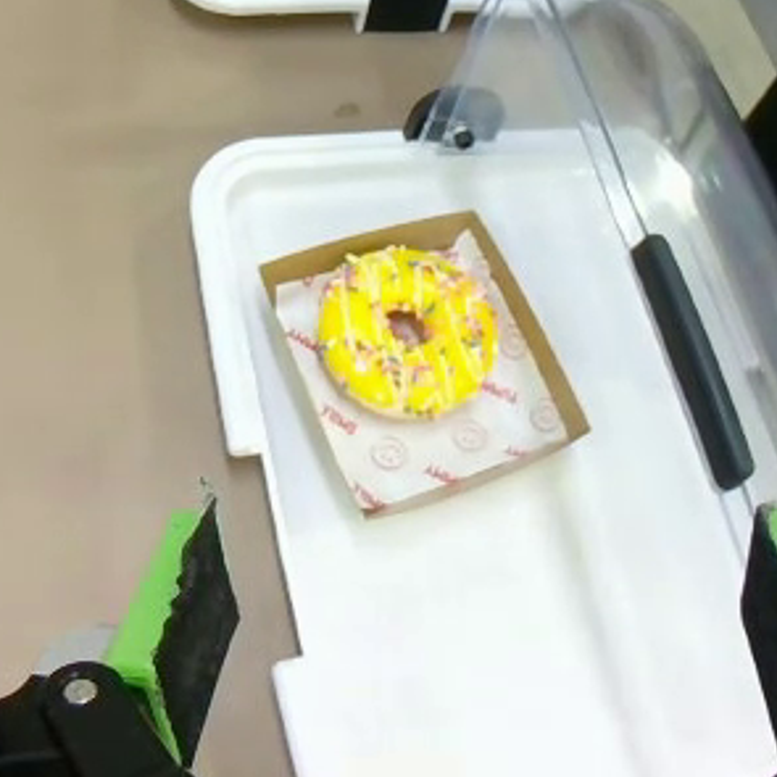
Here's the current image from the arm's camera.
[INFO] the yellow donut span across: 9 centimetres
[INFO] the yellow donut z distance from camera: 49 centimetres
